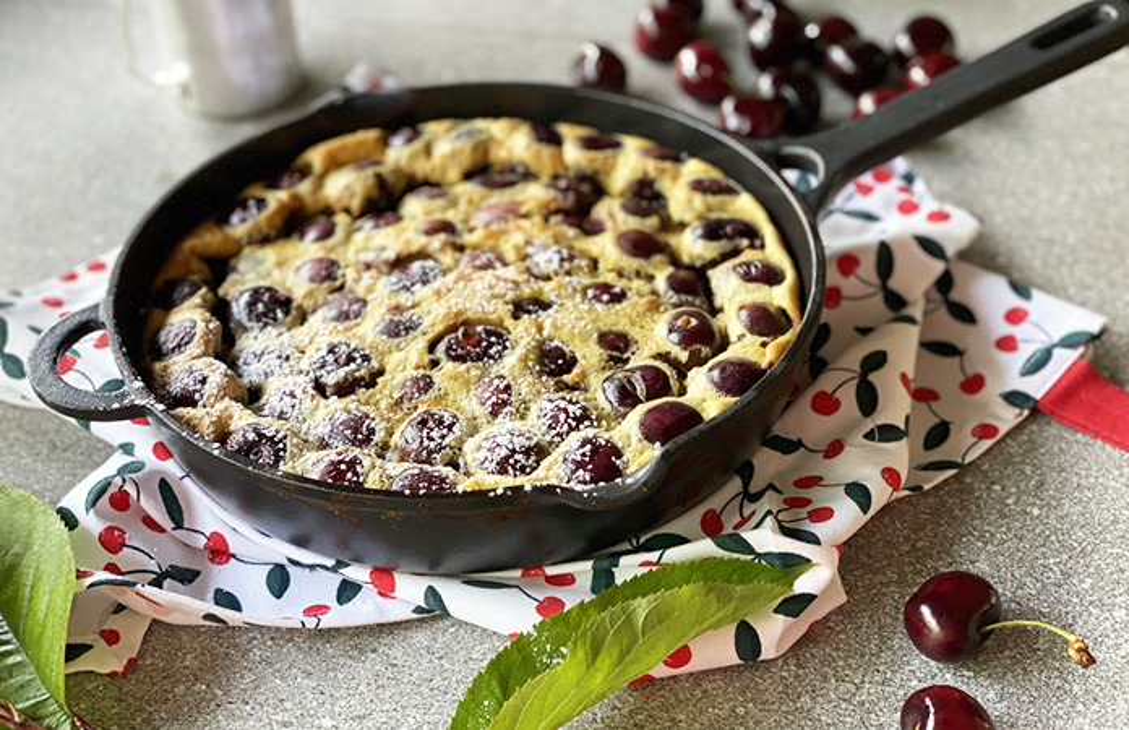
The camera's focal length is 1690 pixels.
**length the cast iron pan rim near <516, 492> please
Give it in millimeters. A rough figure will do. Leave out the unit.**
220

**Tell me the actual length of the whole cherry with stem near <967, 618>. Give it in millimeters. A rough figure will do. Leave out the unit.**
61

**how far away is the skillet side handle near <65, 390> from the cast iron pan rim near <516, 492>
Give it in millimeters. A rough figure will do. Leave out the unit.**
159

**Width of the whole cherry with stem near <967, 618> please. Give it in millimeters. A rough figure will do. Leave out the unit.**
28

